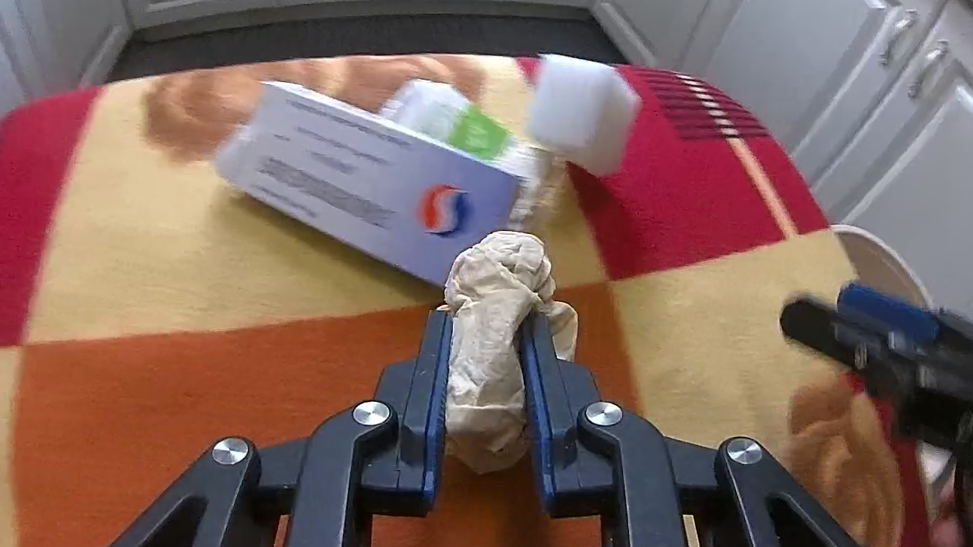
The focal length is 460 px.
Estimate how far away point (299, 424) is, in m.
0.129
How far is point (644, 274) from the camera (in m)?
0.187
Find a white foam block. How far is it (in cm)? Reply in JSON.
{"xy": [585, 121], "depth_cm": 16.6}
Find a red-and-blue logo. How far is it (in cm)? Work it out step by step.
Pixel: (445, 210)
Endpoints: (437, 235), (450, 185)
Apparent size = sqrt((450 - 437)^2 + (235 - 185)^2) = 52 px
Real size ≈ 1.7 cm
Distance from the camera = focal length * real size / apparent size = 460 * 1.7 / 52 = 15.0 cm
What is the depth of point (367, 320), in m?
0.155
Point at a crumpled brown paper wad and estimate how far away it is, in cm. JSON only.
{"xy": [499, 328], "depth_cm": 10.7}
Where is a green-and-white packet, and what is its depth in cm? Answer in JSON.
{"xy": [469, 129], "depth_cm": 19.0}
